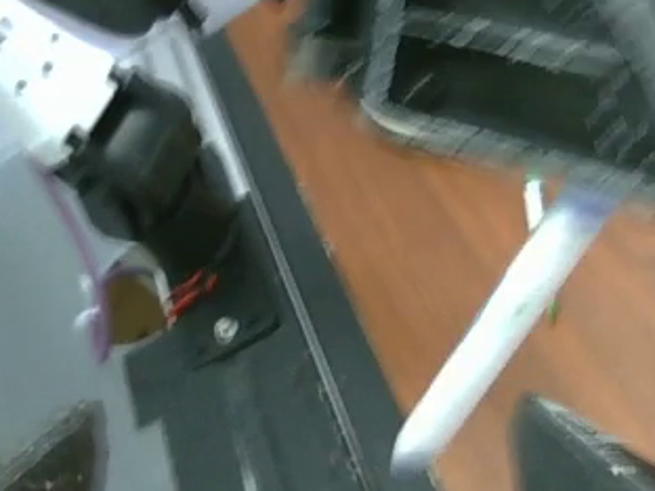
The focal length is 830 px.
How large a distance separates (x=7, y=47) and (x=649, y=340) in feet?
1.220

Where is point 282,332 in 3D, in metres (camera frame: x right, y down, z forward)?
(-0.029, 0.057, 0.530)

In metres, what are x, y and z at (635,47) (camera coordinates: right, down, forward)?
(0.057, -0.037, 0.158)

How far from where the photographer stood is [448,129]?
7.29 inches

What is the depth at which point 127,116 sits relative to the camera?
0.486 m

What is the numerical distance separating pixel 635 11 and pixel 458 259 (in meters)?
0.354

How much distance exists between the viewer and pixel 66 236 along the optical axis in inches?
26.97

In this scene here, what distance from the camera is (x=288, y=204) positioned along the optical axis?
0.599 metres

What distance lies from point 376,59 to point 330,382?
12.99 inches

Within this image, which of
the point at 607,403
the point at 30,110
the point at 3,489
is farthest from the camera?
the point at 30,110

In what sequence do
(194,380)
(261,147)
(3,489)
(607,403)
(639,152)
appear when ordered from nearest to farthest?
(3,489)
(639,152)
(607,403)
(194,380)
(261,147)

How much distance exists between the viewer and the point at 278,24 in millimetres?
736

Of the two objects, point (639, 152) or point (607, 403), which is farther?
point (607, 403)

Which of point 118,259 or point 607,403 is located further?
point 118,259

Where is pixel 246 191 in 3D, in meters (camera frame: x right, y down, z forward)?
(-0.061, -0.039, 0.625)

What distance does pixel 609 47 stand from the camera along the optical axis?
16.2 centimetres

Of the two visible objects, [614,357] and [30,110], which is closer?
[614,357]

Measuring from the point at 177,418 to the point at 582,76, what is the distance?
41.1 centimetres

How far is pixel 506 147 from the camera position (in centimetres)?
17.7

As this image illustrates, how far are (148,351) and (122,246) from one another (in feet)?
0.362

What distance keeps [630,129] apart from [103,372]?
1.578 feet

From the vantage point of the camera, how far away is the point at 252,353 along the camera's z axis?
1.735 feet

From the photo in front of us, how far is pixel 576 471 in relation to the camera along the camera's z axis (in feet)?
0.356
